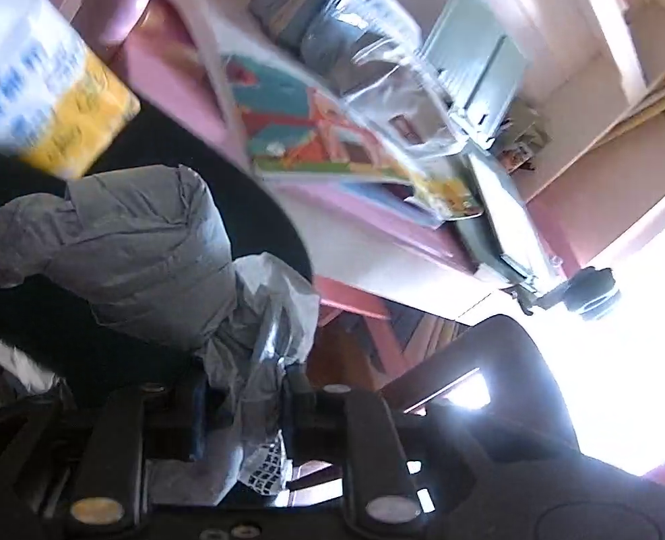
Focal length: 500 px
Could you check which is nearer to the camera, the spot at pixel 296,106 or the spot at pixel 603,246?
The spot at pixel 296,106
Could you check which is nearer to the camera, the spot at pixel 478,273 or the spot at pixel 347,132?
The spot at pixel 347,132
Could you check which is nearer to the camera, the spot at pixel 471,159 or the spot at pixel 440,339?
The spot at pixel 471,159
